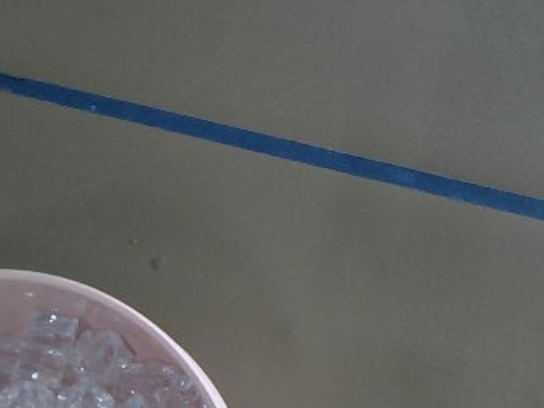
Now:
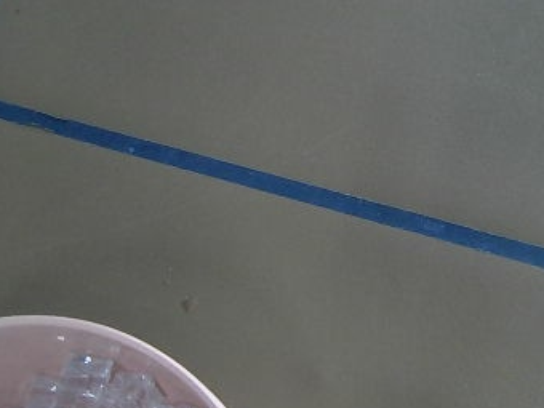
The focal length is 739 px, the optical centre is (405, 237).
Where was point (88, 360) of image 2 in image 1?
[53, 319]
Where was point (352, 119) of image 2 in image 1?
[319, 69]
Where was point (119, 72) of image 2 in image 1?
[77, 28]
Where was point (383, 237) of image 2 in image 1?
[353, 188]
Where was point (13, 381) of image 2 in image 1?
out of view
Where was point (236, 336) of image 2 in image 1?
[206, 293]
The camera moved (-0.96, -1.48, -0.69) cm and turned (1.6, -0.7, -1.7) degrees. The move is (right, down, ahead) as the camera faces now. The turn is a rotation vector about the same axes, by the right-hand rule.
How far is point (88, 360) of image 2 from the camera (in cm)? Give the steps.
Match in image 1: (53, 319)
Lens distortion: small
Corrected for the turn = (53, 319) rotated by (-1.6, 0.7, 1.7) degrees = (60, 329)
Parallax in y = 329 − 360 = -31 px
Pixels from centre = 329 − 237 = 92 px
Depth = (focal length × move down − pixels from centre × move ahead) ÷ parallax = (739 × (-1.48) − 92 × (-0.69)) ÷ (-31) = (-1093.72 − (-63.48)) ÷ (-31) = -1030.24 ÷ (-31) = 33.2 cm
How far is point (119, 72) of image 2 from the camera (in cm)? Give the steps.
Match in image 1: (77, 28)
Lens distortion: small
Corrected for the turn = (77, 28) rotated by (-1.6, 0.7, 1.7) degrees = (96, 42)
Parallax in y = 42 − 72 = -30 px
Pixels from centre = 42 − 237 = -195 px
Depth = (focal length × move down − pixels from centre × move ahead) ÷ parallax = (739 × (-1.48) − (-195) × (-0.69)) ÷ (-30) = (-1093.72 − 134.55) ÷ (-30) = -1228.27 ÷ (-30) = 40.9 cm
